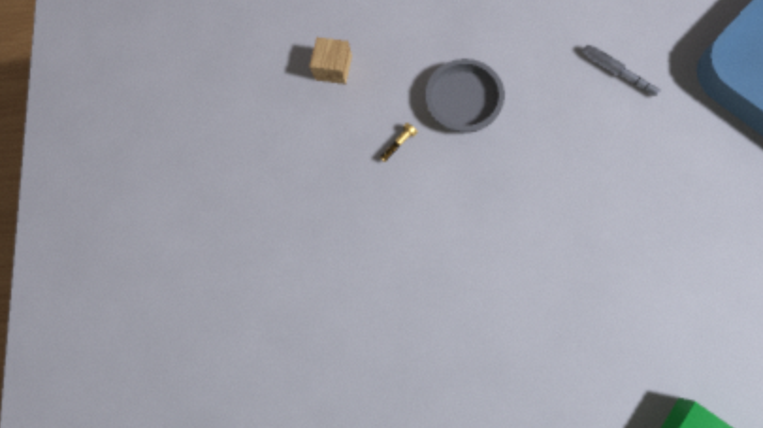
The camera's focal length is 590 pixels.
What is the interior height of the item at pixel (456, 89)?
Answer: 10 millimeters
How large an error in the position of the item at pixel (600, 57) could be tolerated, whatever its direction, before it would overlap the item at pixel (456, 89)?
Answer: 68 millimeters
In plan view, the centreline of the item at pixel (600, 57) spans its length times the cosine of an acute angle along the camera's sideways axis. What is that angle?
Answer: 39°
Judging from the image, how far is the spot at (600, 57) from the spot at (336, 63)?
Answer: 196 millimeters
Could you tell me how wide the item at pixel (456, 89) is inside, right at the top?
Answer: 49 millimeters
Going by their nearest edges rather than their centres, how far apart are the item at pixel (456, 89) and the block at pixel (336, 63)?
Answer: 63 millimeters
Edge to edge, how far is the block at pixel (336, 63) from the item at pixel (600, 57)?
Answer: 175 millimeters
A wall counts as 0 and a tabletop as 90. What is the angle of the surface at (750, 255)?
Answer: 90°
